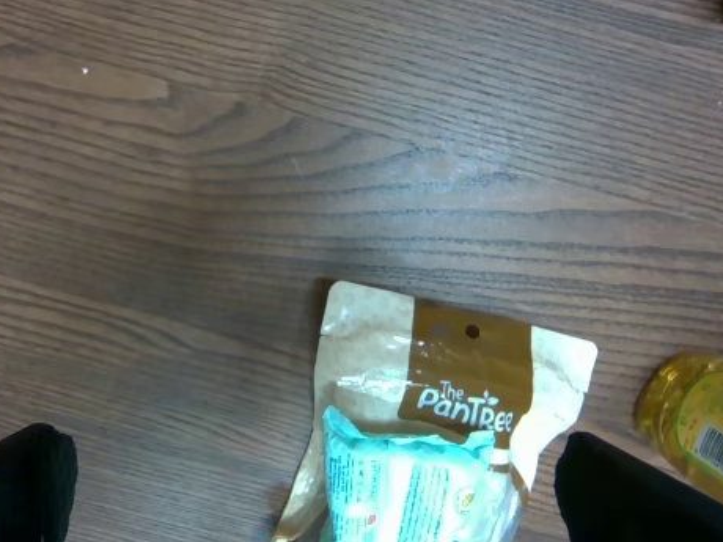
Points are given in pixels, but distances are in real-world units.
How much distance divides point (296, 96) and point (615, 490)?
0.228 meters

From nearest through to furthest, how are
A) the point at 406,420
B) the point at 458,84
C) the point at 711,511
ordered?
the point at 711,511, the point at 406,420, the point at 458,84

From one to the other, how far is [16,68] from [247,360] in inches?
7.68

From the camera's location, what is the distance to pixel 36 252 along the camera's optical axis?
10.21 inches

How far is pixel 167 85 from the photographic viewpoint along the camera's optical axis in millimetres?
254

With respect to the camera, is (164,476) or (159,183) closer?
(159,183)

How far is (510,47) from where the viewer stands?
26.6 cm

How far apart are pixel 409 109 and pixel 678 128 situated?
139 mm

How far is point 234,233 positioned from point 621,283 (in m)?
0.209

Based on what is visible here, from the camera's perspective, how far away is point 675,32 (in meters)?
0.272

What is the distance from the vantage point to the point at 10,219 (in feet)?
0.839

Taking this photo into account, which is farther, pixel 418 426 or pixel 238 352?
pixel 238 352

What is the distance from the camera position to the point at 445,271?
279 mm

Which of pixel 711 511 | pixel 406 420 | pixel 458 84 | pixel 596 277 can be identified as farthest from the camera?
pixel 596 277

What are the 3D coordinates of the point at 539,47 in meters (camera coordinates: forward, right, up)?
(0.268, 0.089, 0.113)

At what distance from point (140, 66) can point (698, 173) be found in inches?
11.60

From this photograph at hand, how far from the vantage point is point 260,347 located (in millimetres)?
277

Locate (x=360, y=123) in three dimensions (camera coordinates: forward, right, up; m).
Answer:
(0.265, -0.001, 0.076)

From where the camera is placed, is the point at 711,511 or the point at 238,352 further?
the point at 238,352

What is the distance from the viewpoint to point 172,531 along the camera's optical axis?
0.944ft

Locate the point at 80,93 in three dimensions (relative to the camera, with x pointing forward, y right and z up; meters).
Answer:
(0.250, -0.145, 0.092)

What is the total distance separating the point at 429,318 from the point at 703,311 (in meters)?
0.155

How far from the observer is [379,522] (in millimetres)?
233
